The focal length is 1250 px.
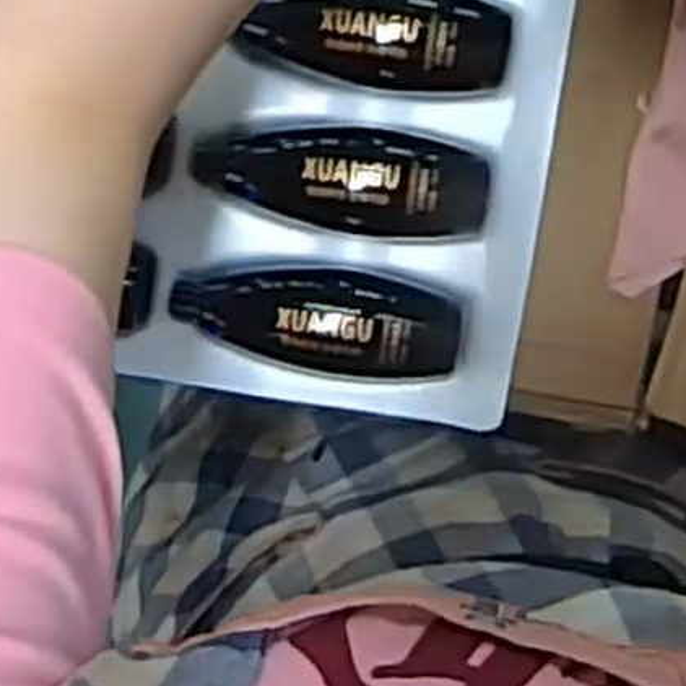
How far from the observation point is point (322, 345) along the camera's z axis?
434mm

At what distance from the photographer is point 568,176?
46.5cm

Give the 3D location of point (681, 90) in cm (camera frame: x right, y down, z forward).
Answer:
(11.9, -8.9, 43.9)

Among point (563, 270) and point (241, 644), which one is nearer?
point (241, 644)

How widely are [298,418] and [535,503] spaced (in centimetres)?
16.8

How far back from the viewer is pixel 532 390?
46.8 cm

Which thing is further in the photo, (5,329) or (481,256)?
(481,256)

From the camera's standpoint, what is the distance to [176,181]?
17.67 inches

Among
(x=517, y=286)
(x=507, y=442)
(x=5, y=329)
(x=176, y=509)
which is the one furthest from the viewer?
(x=176, y=509)

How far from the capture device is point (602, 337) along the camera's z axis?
1.527ft

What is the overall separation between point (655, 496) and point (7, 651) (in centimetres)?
37.7

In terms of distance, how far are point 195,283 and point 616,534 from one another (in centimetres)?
19.9

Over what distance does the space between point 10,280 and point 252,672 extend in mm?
99

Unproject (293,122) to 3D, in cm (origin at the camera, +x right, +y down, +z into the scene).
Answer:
(-1.8, -8.0, 45.1)

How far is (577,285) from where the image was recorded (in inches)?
18.33

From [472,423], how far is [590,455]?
0.153 m

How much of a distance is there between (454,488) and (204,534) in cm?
13.1

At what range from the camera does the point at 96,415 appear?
0.278 metres

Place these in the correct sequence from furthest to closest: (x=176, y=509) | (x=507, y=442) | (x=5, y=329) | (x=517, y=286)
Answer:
(x=176, y=509), (x=507, y=442), (x=517, y=286), (x=5, y=329)

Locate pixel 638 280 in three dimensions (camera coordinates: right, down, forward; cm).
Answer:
(10.9, -2.3, 46.2)

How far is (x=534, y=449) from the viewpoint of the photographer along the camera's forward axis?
0.561 metres

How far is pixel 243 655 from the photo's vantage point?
270 millimetres
